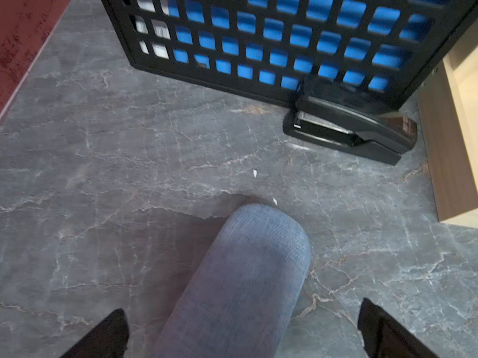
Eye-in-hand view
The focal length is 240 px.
Operator: How much farther forward along the tool axis is the black stapler at pixel column 350, row 134 than the fingertips?
A. 20.0in B. 5.5in C. 10.5in D. 2.9in
Robot: B
Operator: Measure the gap from the fingertips to the grey fabric case at pixel column 232, row 296.
A. 0.9in B. 1.6in
Robot: B
Operator: Relative to my gripper, is the black stapler at pixel column 350, row 134 on the left or the right?
A. left B. right
Robot: B
Operator: In the tool frame, what's the up-or-down component of the offset to the black stapler at pixel column 350, row 134 from the tool axis?
A. 1.2in up B. 1.2in down
Robot: A
